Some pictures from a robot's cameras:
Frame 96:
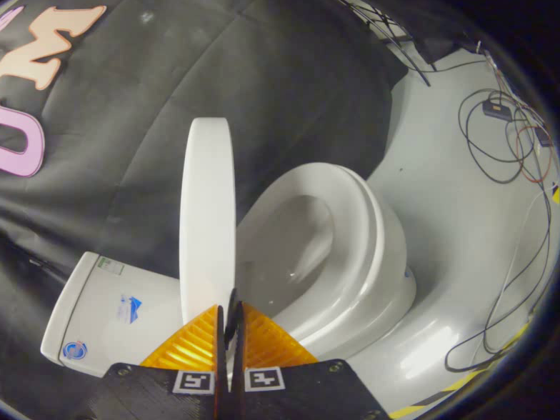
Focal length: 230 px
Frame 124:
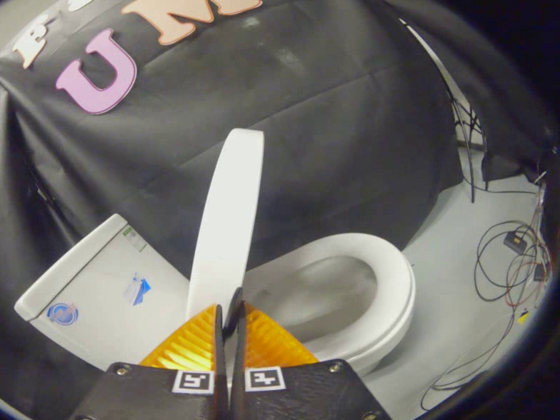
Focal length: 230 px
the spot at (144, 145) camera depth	62 cm
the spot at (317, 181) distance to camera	71 cm
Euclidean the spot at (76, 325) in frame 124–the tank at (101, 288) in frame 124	10 cm
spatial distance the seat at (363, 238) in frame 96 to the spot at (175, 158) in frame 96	57 cm
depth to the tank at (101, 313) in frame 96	31 cm
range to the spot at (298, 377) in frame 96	6 cm
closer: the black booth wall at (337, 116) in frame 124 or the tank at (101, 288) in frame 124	the tank
